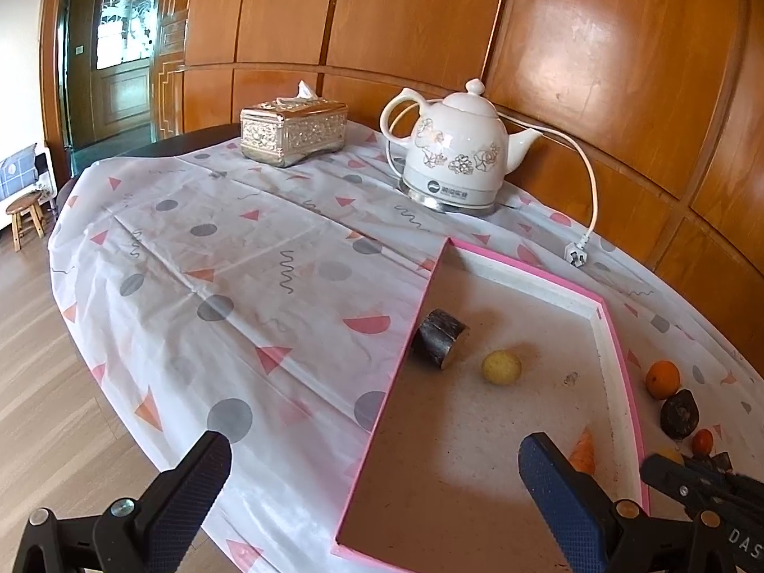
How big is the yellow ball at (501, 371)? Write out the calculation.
Actual size ≈ 2.5 cm
Edges: (501, 350), (501, 385)
Apparent size = 385 - 350 = 35 px
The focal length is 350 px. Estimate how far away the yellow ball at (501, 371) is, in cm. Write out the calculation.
Depth = focal length × actual size / apparent size = 350 × 2.5 / 35 = 25.0 cm
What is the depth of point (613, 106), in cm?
34.8
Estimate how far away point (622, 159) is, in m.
0.387
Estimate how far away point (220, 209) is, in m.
0.384
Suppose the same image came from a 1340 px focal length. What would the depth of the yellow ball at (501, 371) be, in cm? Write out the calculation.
Depth = focal length × actual size / apparent size = 1340 × 2.5 / 35 = 95.7 cm
